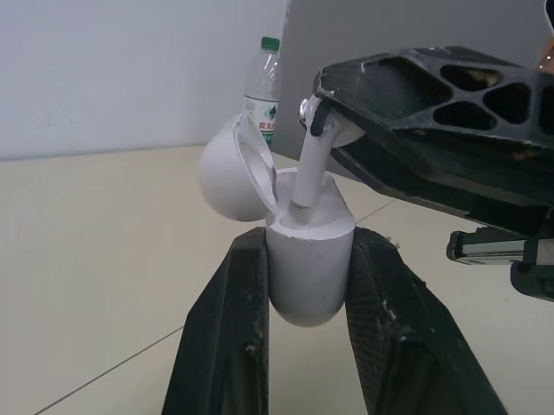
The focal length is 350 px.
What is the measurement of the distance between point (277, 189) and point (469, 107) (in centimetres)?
4.3

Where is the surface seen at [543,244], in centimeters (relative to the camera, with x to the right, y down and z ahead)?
(6.5, 0.9, 8.4)

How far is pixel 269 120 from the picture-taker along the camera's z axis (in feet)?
2.24

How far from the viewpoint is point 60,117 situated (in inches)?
20.77

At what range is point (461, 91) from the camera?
63 mm

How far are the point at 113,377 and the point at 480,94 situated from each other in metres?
0.22

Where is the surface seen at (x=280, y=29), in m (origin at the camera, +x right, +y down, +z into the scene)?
(0.009, -0.458, 0.893)

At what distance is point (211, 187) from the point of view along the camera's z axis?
0.08 meters

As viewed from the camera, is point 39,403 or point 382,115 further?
point 39,403

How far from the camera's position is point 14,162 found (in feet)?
1.55

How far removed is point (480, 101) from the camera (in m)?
0.06

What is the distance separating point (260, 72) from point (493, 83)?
640mm

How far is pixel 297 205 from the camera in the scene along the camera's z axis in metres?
0.08

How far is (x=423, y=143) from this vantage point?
0.06 meters

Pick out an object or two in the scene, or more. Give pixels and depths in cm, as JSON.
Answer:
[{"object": "case", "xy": [307, 272], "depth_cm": 7.7}]

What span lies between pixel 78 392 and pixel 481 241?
0.21 metres

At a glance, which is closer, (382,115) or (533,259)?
(382,115)

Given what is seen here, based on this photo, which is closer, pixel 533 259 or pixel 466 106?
pixel 466 106
